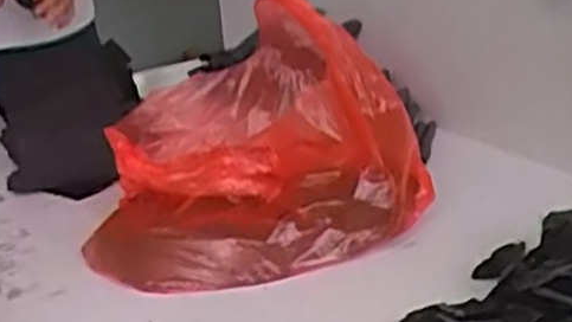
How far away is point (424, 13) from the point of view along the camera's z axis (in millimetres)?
1303

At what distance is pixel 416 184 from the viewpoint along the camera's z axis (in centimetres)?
98.0

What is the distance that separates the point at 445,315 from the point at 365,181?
0.190 meters

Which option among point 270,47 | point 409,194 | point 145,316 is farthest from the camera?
point 270,47

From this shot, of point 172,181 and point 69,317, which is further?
point 172,181

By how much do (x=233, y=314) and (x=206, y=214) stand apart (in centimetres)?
17.2

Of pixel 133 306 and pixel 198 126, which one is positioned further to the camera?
pixel 198 126

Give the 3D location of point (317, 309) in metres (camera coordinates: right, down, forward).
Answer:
(0.030, 0.140, 0.821)

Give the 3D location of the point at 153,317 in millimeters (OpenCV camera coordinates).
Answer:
(-129, 153, 843)

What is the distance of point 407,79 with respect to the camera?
1.337 meters

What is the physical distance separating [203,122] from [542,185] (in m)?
0.438

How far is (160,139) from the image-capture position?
3.746 feet

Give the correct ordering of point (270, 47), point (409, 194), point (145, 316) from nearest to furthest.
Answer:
1. point (145, 316)
2. point (409, 194)
3. point (270, 47)

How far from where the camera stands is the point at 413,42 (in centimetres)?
132.9

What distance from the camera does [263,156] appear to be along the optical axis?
1130mm

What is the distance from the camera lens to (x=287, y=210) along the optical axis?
2.983 feet

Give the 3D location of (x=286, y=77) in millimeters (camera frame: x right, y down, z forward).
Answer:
(0, -111, 1156)

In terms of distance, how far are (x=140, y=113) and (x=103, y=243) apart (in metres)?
0.208

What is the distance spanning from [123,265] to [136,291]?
51 mm

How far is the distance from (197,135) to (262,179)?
18.7 centimetres

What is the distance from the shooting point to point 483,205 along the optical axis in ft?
3.119

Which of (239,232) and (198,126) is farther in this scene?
(198,126)

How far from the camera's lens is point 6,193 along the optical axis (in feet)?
4.193
